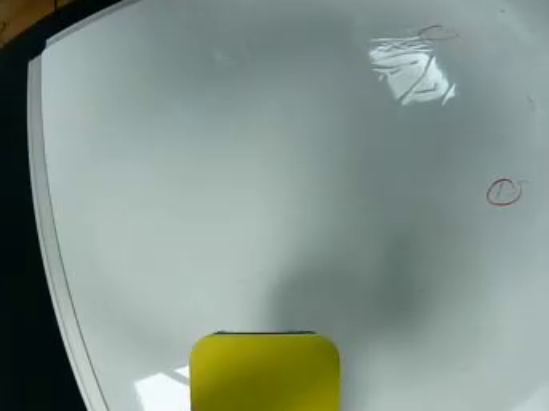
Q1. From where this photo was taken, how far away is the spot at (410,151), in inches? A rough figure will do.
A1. Looks like 9 in.

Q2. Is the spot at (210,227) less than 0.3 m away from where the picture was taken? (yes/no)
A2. yes

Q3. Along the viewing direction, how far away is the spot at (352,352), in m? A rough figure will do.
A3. 0.19 m or so.

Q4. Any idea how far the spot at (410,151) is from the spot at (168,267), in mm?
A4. Looks like 187 mm.

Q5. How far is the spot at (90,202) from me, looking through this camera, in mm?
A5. 221 mm.

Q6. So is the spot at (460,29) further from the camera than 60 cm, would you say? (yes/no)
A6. no

